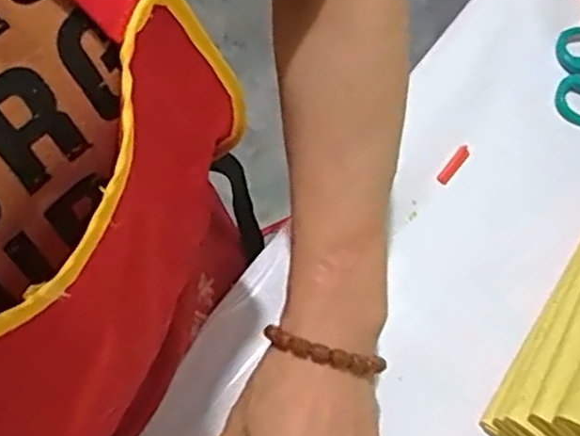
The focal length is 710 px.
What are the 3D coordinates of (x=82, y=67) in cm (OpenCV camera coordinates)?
(-5.5, -4.0, 18.2)

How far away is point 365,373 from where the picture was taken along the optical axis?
35.2cm

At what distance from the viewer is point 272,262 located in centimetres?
44.0

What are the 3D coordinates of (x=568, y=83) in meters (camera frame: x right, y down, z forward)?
(0.202, -0.100, 0.509)

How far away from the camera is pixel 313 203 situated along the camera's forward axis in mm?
344

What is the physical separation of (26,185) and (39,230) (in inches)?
0.66

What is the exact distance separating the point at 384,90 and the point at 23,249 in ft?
0.615

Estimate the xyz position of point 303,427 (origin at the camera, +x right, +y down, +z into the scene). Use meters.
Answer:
(0.006, 0.092, 0.332)

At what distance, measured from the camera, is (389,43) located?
0.317 m

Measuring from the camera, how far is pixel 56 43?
175 mm

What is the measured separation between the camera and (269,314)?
0.434m

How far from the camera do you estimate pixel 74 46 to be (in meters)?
0.179

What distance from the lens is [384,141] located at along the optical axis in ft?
1.125

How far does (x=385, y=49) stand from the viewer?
0.316 m
